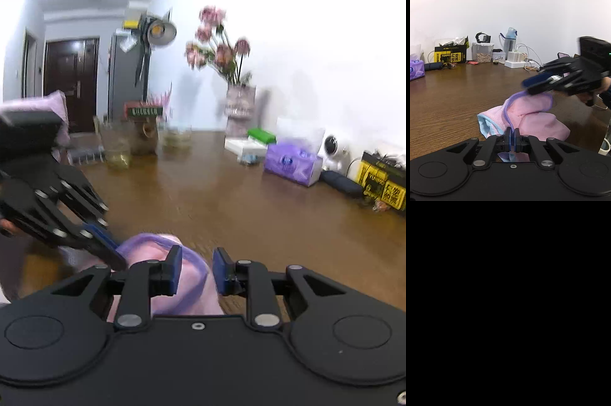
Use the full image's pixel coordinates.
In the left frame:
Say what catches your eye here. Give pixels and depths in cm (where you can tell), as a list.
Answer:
- garment [188,275]
- flower vase [239,109]: 91.3 cm

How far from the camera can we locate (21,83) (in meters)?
2.555

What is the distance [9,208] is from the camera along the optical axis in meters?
0.159

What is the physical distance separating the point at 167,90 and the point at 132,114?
180.5 cm

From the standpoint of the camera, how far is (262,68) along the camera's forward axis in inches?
36.12

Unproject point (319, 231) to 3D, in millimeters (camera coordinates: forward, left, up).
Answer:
(357, -195, -50)

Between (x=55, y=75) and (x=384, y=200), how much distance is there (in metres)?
5.118

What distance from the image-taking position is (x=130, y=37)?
8.406 ft

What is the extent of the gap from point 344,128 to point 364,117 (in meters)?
0.089

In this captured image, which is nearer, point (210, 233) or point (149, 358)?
point (149, 358)

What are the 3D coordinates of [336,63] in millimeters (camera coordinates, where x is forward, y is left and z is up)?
(571, -444, 451)

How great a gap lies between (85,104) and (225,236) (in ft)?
15.408

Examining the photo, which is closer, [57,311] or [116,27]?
[57,311]

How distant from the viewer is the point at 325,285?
7.5cm

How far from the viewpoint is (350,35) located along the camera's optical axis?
0.477 metres

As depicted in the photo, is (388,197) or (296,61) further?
(296,61)

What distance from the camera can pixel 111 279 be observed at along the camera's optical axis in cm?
8.4

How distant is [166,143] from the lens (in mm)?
763
